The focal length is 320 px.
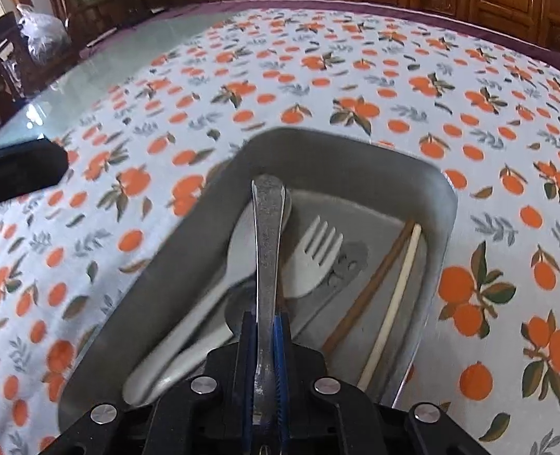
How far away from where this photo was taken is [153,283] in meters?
0.146

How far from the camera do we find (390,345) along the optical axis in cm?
15.4

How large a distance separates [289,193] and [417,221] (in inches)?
3.53

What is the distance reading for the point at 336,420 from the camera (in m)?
0.066

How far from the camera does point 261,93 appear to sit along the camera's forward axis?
0.330 m

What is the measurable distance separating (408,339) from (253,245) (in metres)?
0.104

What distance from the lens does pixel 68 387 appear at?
0.343 feet

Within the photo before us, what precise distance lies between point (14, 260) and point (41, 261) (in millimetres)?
49

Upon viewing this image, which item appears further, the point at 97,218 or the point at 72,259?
the point at 97,218

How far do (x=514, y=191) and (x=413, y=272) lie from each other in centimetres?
12.7

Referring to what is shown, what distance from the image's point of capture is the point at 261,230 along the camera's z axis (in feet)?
0.497

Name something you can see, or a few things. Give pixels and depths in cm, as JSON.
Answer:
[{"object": "metal fork", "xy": [268, 226], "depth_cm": 15.3}, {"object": "white plastic fork", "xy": [313, 252], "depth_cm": 18.0}, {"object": "metal tray", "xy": [437, 200], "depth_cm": 16.1}]

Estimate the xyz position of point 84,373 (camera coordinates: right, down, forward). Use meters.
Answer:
(-0.087, 0.064, 0.113)

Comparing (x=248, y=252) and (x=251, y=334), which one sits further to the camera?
(x=248, y=252)

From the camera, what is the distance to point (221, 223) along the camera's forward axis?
0.611ft

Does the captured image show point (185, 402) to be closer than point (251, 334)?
Yes

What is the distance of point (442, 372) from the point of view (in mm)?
140

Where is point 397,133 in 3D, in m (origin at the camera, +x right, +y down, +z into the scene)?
(0.103, -0.083, 0.260)
